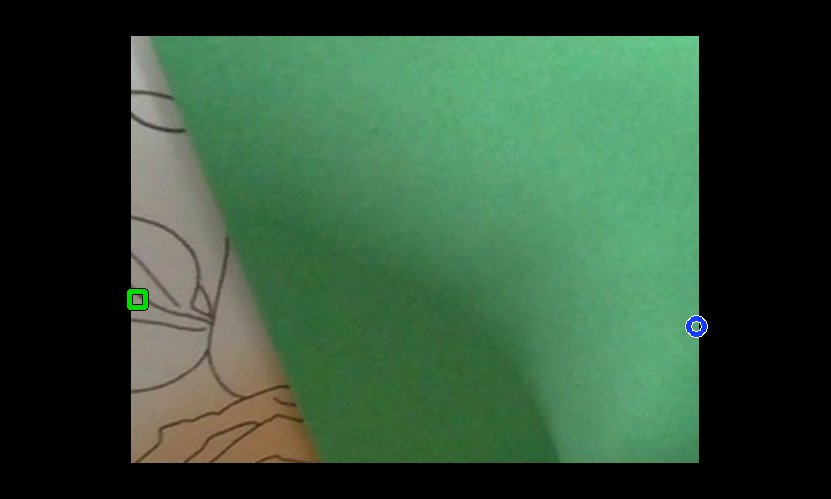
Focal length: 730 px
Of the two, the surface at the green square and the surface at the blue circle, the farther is the surface at the blue circle.
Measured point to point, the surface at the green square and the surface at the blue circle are 7 centimeters apart.
